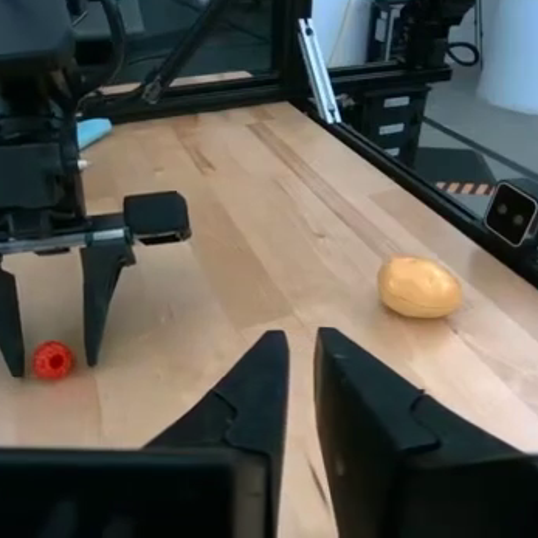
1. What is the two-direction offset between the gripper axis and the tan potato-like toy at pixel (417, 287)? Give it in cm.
Right 9.9 cm and down 7.6 cm.
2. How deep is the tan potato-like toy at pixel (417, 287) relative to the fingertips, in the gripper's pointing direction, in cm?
21.9 cm.
